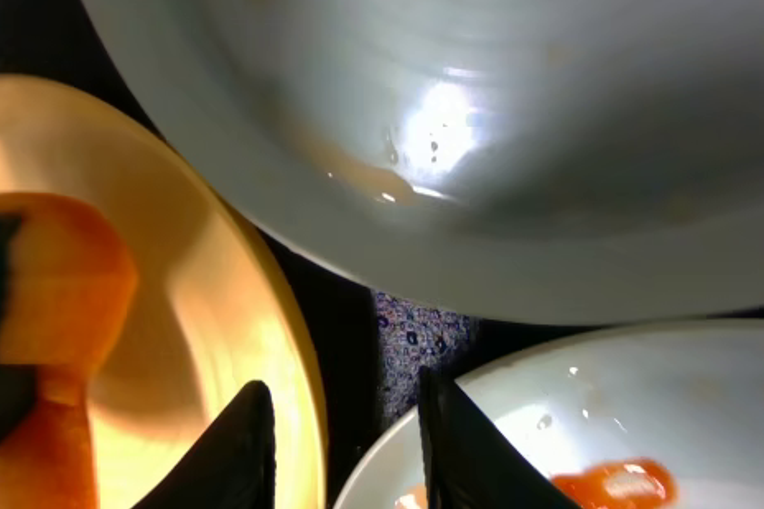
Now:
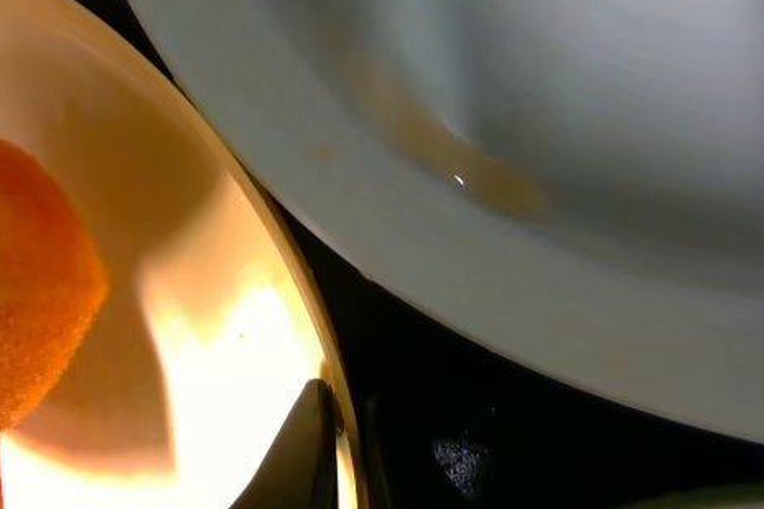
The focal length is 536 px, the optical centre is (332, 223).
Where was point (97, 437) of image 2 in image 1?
[152, 394]
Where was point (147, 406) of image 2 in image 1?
[180, 366]
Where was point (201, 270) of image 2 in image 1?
[203, 267]
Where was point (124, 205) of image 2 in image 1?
[152, 230]
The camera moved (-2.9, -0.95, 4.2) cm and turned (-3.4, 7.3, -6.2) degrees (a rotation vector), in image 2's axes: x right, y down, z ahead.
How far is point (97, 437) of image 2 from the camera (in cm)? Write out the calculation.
In image 1: (152, 394)
Lens distortion: small
Without the rotation = (152, 394) rotated by (3.4, -7.3, 6.2) degrees = (59, 343)
Shift in y = 343 - 437 = -94 px
Pixels from centre = 343 - 223 = 120 px
Depth = (focal length × move down - pixels from centre × move ahead) / shift = (536 × (-0.95) - 120 × 4.2) / (-94) = (-509.2 - 504) / (-94) = -1013.2 / (-94) = 10.8 cm
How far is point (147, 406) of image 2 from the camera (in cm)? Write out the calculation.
In image 1: (180, 366)
Lens distortion: small
Without the rotation = (180, 366) rotated by (3.4, -7.3, 6.2) degrees = (92, 317)
Shift in y = 317 - 406 = -89 px
Pixels from centre = 317 - 223 = 94 px
Depth = (focal length × move down - pixels from centre × move ahead) / shift = (536 × (-0.95) - 94 × 4.2) / (-89) = (-509.2 - 394.8) / (-89) = -904 / (-89) = 10.2 cm
